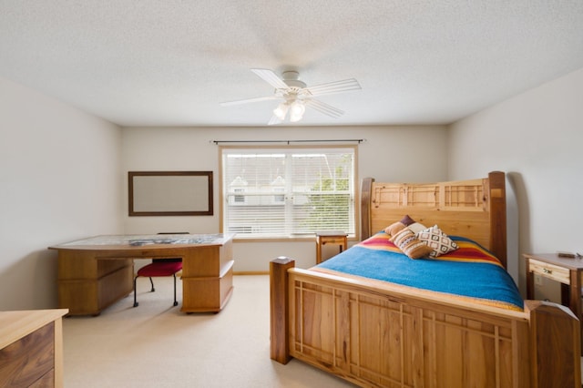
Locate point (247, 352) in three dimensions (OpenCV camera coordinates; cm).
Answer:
(-37, 135, 207)

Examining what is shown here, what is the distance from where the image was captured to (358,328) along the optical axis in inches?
63.7

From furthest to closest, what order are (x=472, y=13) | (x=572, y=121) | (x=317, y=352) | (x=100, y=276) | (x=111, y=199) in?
(x=111, y=199)
(x=100, y=276)
(x=572, y=121)
(x=317, y=352)
(x=472, y=13)

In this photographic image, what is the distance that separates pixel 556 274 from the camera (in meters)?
2.04

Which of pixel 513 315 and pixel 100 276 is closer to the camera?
pixel 513 315

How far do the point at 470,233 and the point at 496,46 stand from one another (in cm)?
216

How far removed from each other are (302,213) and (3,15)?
3.55 meters

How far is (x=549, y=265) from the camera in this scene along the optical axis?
6.91ft

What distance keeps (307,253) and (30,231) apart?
3.37 m

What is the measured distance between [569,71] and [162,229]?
525cm

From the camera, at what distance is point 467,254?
8.56 feet

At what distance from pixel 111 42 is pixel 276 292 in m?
2.22

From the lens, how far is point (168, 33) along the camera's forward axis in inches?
65.2

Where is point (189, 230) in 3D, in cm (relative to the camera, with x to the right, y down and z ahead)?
(-167, 61, 400)

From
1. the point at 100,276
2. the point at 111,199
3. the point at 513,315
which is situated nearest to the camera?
the point at 513,315

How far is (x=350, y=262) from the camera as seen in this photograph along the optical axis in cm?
235

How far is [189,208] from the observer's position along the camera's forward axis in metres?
3.99

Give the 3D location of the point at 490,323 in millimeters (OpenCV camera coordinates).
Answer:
(989, 645, 1211)

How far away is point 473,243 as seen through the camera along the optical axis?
9.37ft

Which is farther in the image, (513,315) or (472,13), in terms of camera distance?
(472,13)

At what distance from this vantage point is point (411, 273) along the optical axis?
2062mm

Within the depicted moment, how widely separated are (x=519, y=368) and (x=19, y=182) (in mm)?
4037
